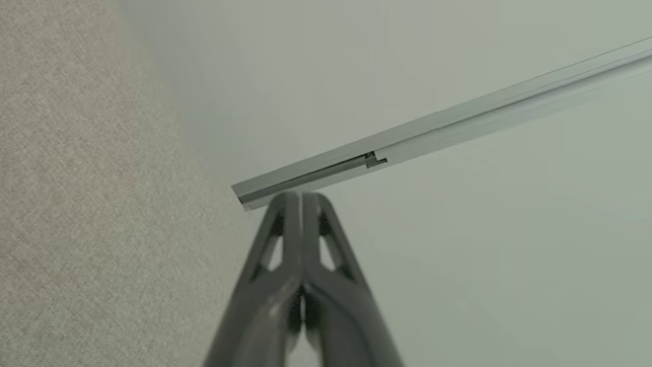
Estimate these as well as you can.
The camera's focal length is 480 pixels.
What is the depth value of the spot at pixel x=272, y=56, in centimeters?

approx. 69 cm

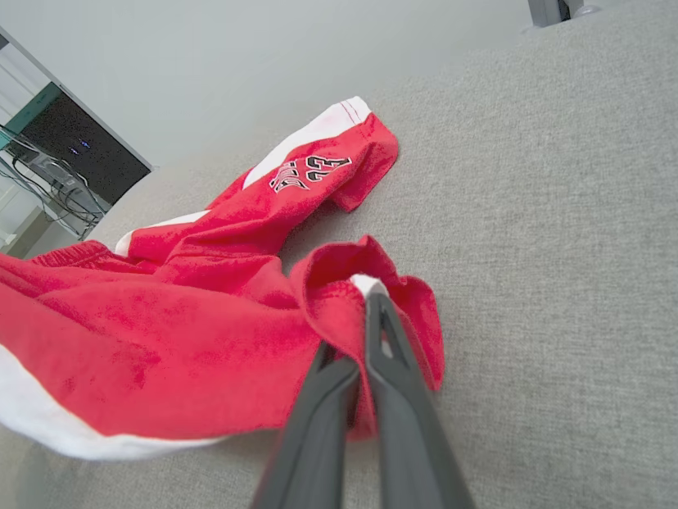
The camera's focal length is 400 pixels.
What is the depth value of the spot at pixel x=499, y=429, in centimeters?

approx. 15 cm

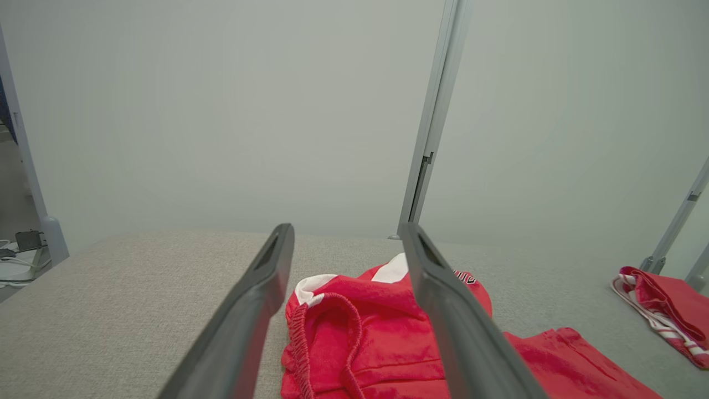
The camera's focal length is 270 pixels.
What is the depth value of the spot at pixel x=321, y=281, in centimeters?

approx. 29 cm

